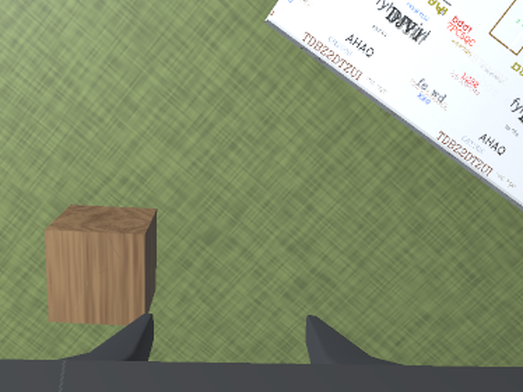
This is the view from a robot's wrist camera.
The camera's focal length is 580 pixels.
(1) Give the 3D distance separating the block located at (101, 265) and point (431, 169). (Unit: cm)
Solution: roughly 12.5 cm
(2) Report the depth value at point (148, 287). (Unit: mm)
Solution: roughly 205 mm
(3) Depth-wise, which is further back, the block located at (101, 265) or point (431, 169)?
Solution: point (431, 169)
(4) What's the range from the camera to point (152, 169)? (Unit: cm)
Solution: roughly 21.7 cm
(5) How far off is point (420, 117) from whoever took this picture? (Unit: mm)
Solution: roughly 197 mm
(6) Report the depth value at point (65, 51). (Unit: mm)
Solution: roughly 206 mm
